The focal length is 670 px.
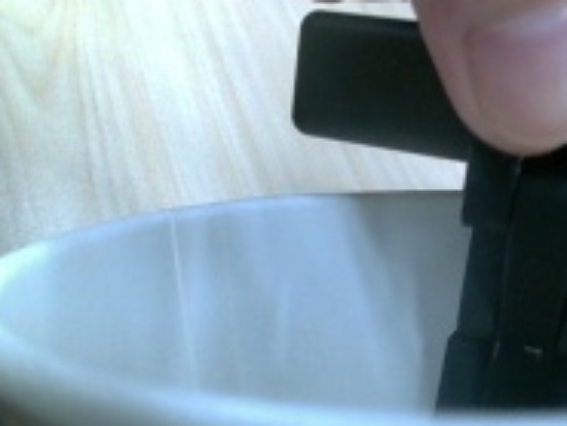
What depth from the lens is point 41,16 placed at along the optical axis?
0.801ft

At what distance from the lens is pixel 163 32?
0.901ft

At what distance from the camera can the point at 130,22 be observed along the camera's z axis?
0.875 feet

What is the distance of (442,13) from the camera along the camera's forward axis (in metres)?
0.06

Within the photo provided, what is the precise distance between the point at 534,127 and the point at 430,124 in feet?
0.14

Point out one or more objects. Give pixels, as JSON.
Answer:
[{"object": "cup", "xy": [252, 320]}]

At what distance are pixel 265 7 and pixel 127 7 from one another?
79mm

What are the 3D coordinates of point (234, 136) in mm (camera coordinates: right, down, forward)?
(-17, -28, 255)

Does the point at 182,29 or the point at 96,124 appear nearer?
the point at 96,124

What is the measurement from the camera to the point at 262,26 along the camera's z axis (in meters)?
0.32

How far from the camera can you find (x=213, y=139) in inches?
9.72

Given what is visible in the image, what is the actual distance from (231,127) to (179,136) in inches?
1.01

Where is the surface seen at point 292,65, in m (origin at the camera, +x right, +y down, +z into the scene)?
(0.005, -0.066, 0.308)

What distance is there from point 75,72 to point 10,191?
2.38 inches

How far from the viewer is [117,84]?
24.1cm

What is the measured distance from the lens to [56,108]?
0.22m

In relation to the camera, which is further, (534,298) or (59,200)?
(59,200)

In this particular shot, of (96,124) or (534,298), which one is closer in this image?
(534,298)
